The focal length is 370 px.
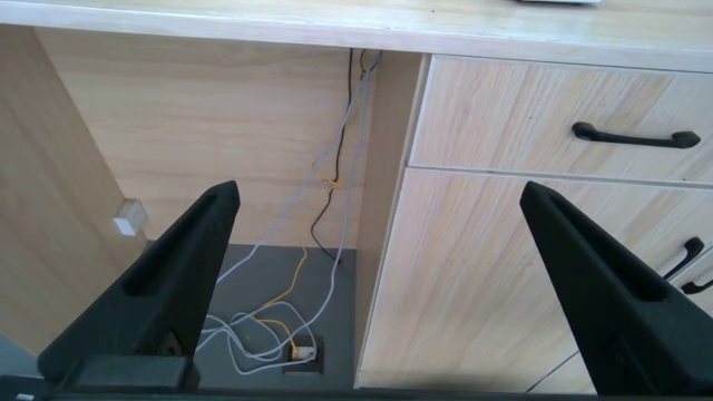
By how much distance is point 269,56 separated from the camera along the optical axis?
850 millimetres

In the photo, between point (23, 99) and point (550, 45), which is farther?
point (23, 99)

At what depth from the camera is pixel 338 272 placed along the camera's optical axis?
51.21 inches

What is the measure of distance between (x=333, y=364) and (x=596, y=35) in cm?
103.9

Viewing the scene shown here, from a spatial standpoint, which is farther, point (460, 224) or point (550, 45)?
point (460, 224)

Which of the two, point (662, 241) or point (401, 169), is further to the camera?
point (662, 241)

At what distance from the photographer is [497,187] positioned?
1.423 ft

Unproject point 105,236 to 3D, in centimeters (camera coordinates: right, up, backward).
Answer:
(-74.5, -7.2, -110.9)

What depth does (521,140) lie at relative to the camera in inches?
15.12

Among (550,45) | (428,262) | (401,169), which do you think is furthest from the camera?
(428,262)

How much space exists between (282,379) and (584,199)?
944mm

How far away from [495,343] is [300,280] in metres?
0.70

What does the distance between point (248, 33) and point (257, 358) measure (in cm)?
101.9

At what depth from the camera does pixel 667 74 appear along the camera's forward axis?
0.33m

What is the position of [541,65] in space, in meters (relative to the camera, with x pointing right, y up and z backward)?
(0.159, 0.127, -0.325)

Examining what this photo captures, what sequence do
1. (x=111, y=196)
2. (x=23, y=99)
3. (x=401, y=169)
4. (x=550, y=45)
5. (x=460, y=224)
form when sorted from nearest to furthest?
(x=550, y=45) → (x=401, y=169) → (x=460, y=224) → (x=23, y=99) → (x=111, y=196)

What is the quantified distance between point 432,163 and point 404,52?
4.82 inches

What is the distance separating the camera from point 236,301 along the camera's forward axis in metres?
1.22

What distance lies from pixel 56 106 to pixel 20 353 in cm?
58.2

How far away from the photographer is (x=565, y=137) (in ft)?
1.25

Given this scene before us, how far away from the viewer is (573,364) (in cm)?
83.3

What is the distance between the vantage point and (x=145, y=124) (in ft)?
3.27

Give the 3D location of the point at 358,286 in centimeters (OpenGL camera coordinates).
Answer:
(0.0, -20.7, -103.8)
